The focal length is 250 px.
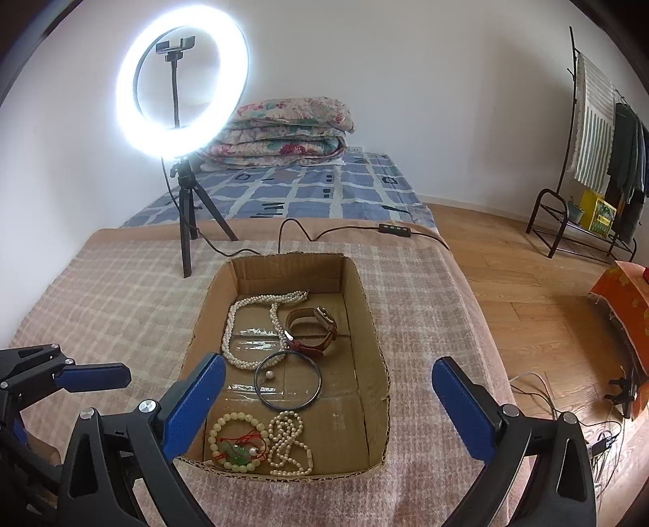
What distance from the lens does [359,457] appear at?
181 mm

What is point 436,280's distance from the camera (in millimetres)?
378

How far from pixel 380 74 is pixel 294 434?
1.662 meters

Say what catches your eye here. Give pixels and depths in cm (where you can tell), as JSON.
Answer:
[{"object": "dark bangle", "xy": [288, 381]}, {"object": "lit ring light", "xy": [183, 93]}, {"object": "green pendant", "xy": [239, 455], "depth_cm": 17.4}, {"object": "tripod", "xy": [191, 211], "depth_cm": 41.0}, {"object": "clothes rack", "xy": [562, 217]}, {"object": "open cardboard box", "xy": [373, 324]}]

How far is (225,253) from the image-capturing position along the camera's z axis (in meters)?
0.441

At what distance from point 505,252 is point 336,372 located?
1328 millimetres

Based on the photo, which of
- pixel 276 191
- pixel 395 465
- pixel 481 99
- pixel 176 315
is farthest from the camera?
pixel 481 99

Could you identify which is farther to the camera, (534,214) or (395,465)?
(534,214)

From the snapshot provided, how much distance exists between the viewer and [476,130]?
1.188m

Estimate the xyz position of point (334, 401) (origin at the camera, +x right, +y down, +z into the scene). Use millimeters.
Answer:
(8, 117, 226)

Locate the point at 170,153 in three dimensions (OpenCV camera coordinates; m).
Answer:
(-0.257, -0.212, 0.311)

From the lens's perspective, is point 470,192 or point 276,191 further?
point 470,192

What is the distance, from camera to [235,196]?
0.725m

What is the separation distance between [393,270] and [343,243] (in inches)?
4.38

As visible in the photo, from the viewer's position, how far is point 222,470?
0.163 metres

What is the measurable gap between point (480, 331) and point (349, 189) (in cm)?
60.1

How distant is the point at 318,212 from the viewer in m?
0.620

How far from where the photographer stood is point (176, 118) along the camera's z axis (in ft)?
0.914
